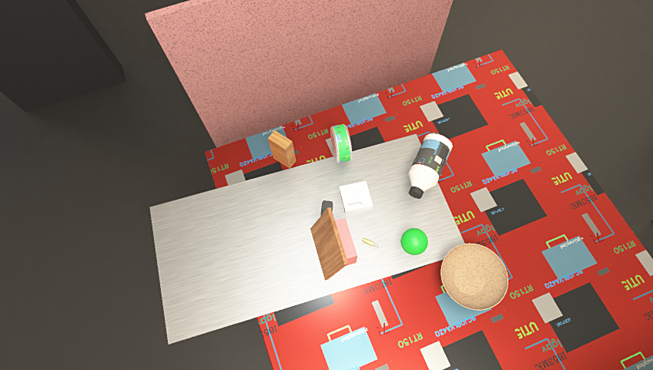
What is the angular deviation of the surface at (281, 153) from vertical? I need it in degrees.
0
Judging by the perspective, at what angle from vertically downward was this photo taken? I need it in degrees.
23
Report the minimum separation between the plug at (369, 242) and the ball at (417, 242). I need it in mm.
47
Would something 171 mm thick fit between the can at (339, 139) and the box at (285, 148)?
no
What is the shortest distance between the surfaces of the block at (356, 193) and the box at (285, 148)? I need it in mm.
127
